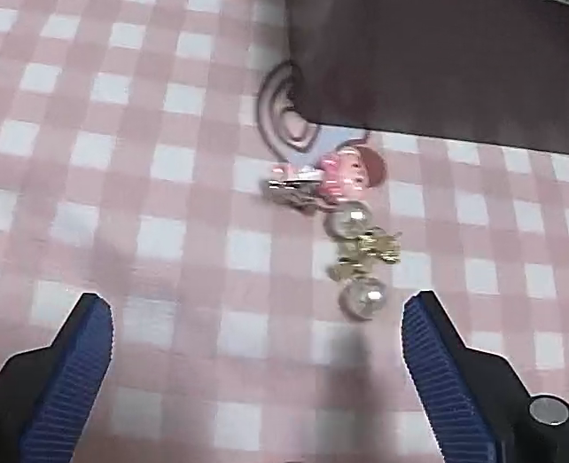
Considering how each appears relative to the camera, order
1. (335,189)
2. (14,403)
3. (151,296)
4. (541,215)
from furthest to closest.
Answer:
(541,215)
(335,189)
(151,296)
(14,403)

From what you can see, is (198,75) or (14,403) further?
(198,75)

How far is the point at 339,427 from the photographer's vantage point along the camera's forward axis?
0.451 feet

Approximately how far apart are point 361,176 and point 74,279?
3.49 inches

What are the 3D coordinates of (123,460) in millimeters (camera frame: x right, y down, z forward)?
(-38, 57, 121)

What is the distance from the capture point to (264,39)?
0.191m

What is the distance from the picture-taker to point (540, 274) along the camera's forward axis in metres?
0.173

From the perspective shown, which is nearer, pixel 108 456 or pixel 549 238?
pixel 108 456

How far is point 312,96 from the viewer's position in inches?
6.61

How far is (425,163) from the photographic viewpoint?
182mm

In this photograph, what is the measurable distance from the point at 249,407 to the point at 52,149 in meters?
0.093

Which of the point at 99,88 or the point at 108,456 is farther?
the point at 99,88

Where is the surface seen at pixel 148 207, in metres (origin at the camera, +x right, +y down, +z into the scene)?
(-0.038, -0.007, 0.152)

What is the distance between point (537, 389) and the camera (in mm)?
154

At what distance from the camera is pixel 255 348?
0.142m

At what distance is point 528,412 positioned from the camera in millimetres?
79

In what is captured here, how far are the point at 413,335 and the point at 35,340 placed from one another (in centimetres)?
9.2

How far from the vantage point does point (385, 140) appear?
0.183m

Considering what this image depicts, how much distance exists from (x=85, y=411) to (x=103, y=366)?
0.014 m

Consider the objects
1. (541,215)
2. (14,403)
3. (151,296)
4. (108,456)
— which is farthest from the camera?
(541,215)

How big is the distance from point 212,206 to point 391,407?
2.98 inches

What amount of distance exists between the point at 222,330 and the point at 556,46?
0.128 metres

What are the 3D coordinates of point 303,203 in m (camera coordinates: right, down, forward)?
(0.006, -0.008, 0.163)
